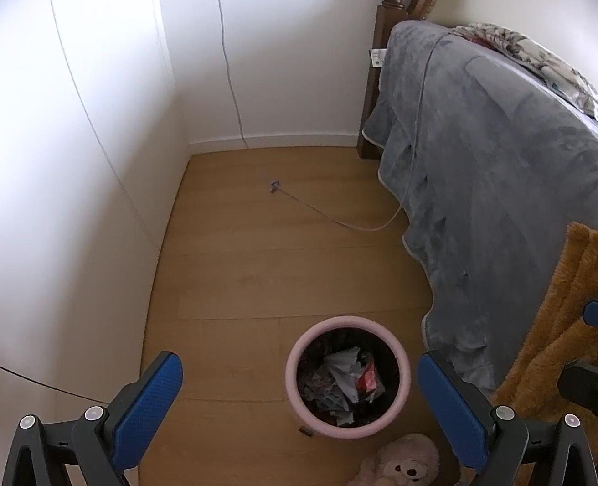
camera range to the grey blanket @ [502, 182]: 28 centimeters
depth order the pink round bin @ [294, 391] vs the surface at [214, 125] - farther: The surface at [214, 125]
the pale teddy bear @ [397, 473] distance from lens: 34 centimeters
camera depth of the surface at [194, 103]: 83 centimeters
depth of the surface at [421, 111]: 46 centimeters
